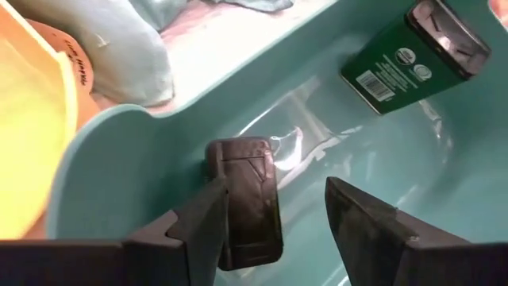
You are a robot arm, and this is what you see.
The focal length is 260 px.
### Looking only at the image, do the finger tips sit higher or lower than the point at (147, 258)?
higher

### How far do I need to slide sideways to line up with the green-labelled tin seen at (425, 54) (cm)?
right: 9.7cm

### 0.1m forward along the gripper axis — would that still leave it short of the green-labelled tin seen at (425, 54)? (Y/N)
N

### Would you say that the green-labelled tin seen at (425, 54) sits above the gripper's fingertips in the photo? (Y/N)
Y

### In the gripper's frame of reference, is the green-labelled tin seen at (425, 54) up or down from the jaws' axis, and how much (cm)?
up: 5.4cm

